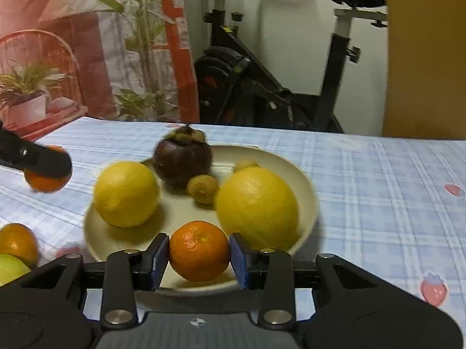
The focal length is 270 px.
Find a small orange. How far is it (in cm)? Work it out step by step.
Pixel: (198, 246)
Endpoints: (199, 220), (199, 281)
Apparent size = 281 - 220 = 61 px
Real size ≈ 3.1 cm
Depth = focal length · real size / apparent size = 270 · 3.1 / 61 = 13.7 cm
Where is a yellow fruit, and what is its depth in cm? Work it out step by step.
Pixel: (126, 194)
Endpoints: (125, 161), (125, 227)
Apparent size = 227 - 161 = 66 px
Real size ≈ 5.5 cm
Depth = focal length · real size / apparent size = 270 · 5.5 / 66 = 22.5 cm
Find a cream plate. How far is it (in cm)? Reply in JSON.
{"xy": [178, 208], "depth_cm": 24.6}
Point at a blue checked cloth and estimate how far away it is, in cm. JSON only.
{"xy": [405, 207], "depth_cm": 19.8}
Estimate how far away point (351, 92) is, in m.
0.982
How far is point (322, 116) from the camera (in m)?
0.870
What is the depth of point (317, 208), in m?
0.184
